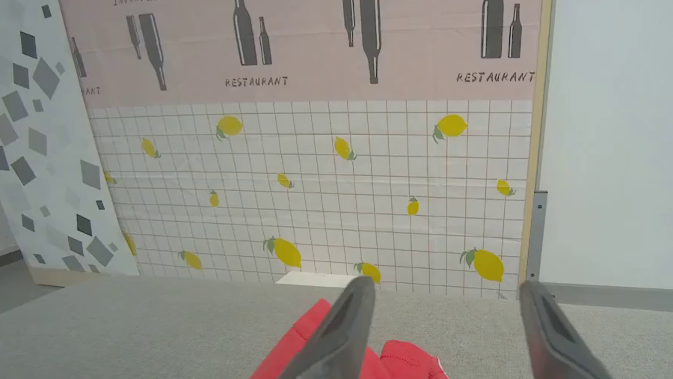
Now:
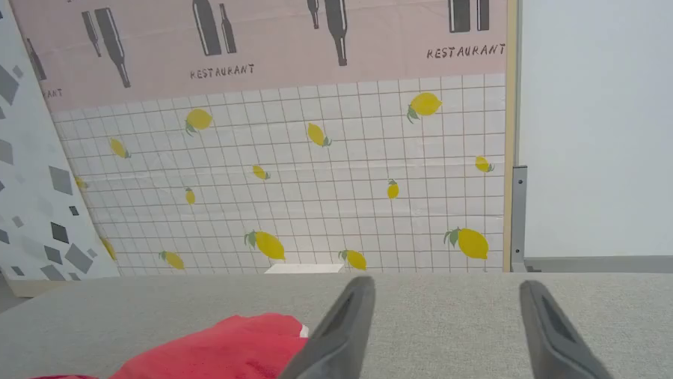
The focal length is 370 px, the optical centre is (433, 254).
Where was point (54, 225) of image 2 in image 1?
[79, 217]
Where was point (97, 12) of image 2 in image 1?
[141, 17]
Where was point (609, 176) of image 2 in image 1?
[630, 207]
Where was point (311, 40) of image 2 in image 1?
[345, 57]
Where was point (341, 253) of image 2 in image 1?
[356, 265]
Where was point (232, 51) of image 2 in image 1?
[267, 62]
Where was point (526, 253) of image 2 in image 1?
[541, 278]
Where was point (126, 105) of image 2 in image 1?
[160, 107]
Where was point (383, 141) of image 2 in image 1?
[407, 158]
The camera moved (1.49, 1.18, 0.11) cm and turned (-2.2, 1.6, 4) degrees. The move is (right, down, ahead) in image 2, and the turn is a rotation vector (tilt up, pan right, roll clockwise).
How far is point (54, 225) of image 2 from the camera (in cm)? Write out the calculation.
Match in image 1: (79, 217)
Lens distortion: too large to triangulate
Estimated depth ≈ 113.3 cm
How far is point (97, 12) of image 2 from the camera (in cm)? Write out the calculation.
Match in image 1: (141, 17)
Lens distortion: too large to triangulate
Estimated depth ≈ 84.6 cm
